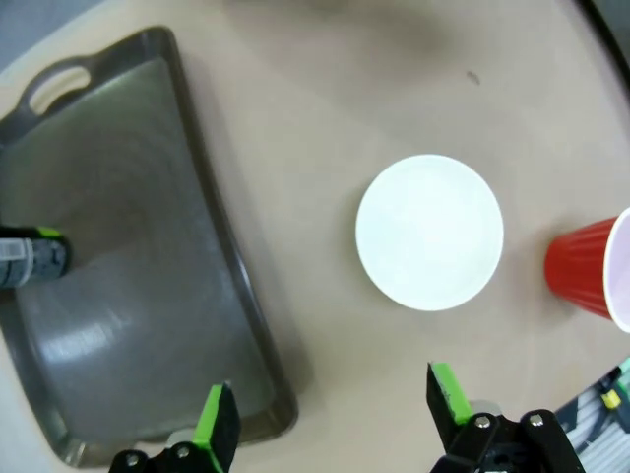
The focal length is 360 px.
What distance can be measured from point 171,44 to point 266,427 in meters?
0.351

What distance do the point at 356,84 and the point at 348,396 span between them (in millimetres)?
284

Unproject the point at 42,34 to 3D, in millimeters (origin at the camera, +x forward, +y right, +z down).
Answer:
(266, -293, -232)

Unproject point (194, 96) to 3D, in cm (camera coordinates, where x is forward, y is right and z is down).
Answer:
(28.6, -10.0, -13.0)

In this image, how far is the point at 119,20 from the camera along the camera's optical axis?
0.275 metres

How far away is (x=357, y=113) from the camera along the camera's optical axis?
301 millimetres

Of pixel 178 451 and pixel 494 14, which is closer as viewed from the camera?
pixel 178 451

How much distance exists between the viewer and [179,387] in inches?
11.33

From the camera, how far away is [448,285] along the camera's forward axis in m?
0.249

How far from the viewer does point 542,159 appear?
11.99 inches

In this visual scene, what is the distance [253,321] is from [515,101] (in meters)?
0.335

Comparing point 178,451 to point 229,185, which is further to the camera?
point 229,185

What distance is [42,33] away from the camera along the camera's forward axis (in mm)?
265

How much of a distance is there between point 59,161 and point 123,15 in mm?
161

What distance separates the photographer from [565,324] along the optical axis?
11.94 inches

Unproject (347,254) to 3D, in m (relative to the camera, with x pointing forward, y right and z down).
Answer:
(0.301, 0.034, 0.009)

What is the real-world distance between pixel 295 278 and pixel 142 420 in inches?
7.99

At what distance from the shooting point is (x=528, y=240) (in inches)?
12.00

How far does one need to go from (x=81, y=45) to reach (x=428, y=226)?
37.4 cm

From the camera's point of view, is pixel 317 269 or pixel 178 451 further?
pixel 317 269

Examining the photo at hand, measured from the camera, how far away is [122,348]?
0.927 ft
